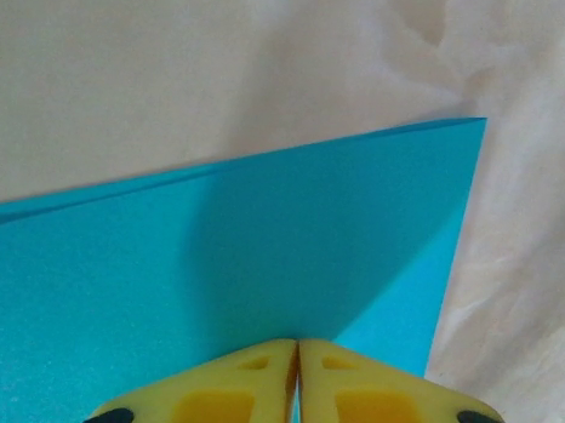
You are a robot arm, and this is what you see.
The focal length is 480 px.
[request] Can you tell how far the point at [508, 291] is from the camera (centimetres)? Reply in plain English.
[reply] The picture puts the point at [508, 291] at a depth of 13.8 centimeters.
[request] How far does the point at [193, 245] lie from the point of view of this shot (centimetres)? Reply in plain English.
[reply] By my estimate, the point at [193, 245] is 6.9 centimeters from the camera.
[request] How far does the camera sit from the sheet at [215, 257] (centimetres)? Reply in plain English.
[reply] Measured from the camera, the sheet at [215, 257] is 7.2 centimeters away.
